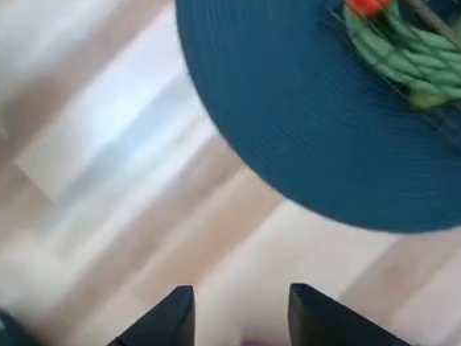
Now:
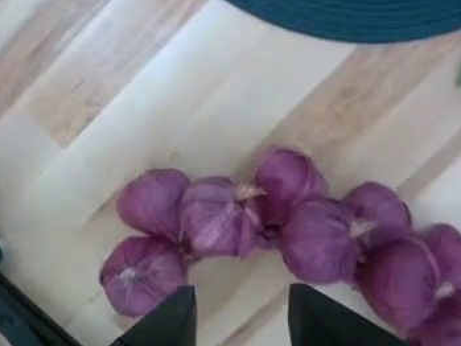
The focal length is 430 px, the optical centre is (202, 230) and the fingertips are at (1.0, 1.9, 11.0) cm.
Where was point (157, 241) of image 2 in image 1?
out of view
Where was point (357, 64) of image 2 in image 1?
[400, 248]
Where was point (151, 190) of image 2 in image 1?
out of view
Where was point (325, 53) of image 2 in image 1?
[374, 240]
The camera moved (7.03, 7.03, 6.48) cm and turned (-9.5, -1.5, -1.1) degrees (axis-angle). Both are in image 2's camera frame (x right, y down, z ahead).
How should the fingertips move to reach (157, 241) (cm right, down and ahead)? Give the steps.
Match in image 1: out of view, so can't triangulate
Estimated depth ≈ 26.0 cm
Right of the camera = (x - centre x) * depth / focal length = (157 - 202) * 26.0 / 430 = -2.7 cm
Down from the camera = (y - centre y) * depth / focal length = (241 - 230) * 26.0 / 430 = 0.7 cm
From the fingertips = (right, down, depth) - fingertips = (-2.7, 0.7, 26.0) - (1.0, 1.9, 11.0) = (-3.7, -1.2, 15.0) cm
Between the fingers? no
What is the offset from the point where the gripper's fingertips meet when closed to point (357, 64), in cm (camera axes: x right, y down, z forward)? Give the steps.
Match in image 1: (400, 248)
Lens distortion: small
With the camera's turn undone = (400, 248) rotated by (9.5, 1.5, 1.1) degrees = (415, 180)
Shift in y = 180 - 64 = 116 px
Pixels from centre = 180 - 230 = -50 px
Depth = (focal length * move down - pixels from centre * move ahead) / shift = (430 * 7.03 - (-50) * 6.48) / 116 = (3022.9 - (-324)) / 116 = 3346.9 / 116 = 28.9 cm
Right of the camera ≈ 10.5 cm
Down from the camera ≈ -11.3 cm
From the fingertips = (right, down, depth) - fingertips = (10.5, -11.3, 28.9) - (1.0, 1.9, 11.0) = (9.5, -13.2, 17.9) cm
Between the fingers? no
